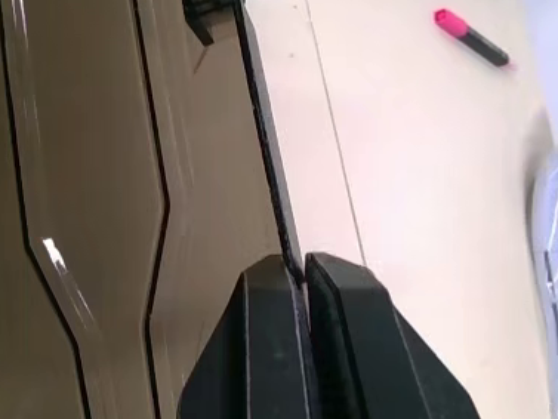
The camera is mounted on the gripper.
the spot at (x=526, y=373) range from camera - 44.9 cm
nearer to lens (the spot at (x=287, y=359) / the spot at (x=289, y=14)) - The spot at (x=287, y=359)
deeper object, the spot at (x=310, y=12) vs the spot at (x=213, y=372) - The spot at (x=310, y=12)
